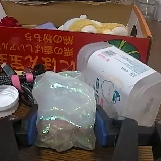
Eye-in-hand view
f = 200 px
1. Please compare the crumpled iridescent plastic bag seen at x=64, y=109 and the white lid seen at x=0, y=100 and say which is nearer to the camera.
The crumpled iridescent plastic bag
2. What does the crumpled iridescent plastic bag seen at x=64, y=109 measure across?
3.9 centimeters
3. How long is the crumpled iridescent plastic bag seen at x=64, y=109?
5.8 centimeters
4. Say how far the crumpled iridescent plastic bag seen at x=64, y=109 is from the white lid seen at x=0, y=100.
10.2 centimeters
